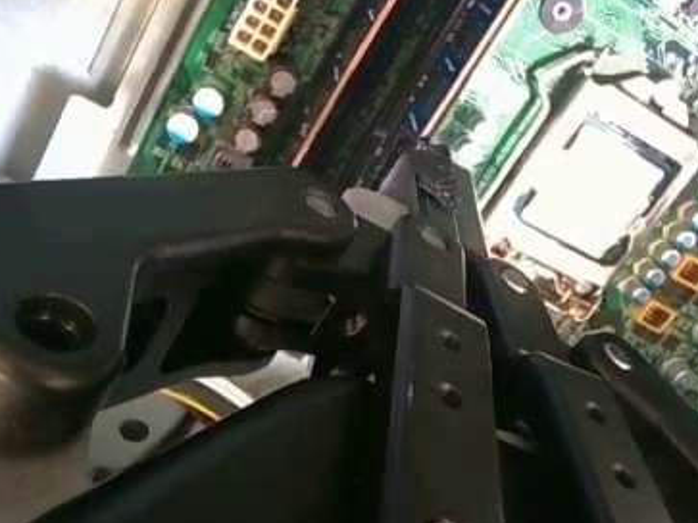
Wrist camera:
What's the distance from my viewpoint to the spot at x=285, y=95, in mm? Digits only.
191
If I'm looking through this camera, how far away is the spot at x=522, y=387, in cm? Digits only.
9.9
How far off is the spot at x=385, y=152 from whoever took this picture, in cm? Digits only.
19.6
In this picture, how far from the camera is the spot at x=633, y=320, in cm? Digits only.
24.1
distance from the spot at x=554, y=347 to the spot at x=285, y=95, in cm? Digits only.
10.7
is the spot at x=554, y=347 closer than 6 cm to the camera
No.
